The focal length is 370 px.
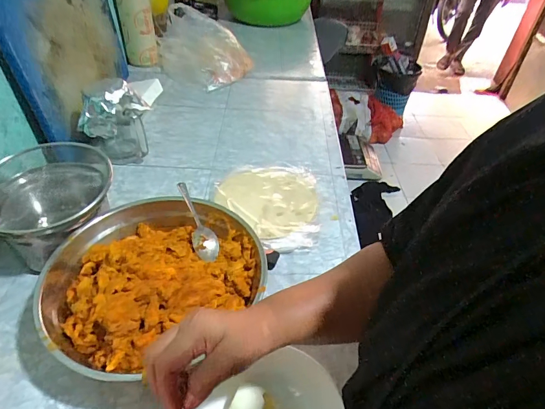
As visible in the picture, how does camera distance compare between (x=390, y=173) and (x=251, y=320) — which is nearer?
(x=251, y=320)

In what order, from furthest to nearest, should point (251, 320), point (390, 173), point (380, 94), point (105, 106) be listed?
point (380, 94) → point (390, 173) → point (105, 106) → point (251, 320)

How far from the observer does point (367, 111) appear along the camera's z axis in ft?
7.372

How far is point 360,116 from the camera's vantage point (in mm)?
2206

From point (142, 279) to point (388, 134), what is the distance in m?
2.079

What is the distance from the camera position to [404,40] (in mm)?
2331

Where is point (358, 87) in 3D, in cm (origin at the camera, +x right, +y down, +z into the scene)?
(53.5, -72.8, 229.5)

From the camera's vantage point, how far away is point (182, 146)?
0.867 metres

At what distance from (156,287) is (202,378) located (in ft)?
0.648

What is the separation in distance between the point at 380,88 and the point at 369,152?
505 millimetres

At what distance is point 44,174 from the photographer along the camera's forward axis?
623 millimetres

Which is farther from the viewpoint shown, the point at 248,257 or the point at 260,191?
the point at 260,191

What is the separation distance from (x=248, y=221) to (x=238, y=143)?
0.264 metres

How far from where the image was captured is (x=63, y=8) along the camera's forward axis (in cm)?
77.8

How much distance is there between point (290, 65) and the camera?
4.894ft

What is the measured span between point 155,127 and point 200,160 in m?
0.183

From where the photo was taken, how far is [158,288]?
0.455m

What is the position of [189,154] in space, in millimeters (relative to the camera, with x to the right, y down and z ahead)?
(-189, -114, 844)

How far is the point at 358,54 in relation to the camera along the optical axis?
7.033ft

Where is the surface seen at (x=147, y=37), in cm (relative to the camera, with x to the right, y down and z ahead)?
(-39.2, -52.1, 115.8)

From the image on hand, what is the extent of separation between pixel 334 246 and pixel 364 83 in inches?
74.52

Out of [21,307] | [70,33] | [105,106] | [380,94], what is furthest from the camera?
[380,94]

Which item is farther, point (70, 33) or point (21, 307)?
point (70, 33)
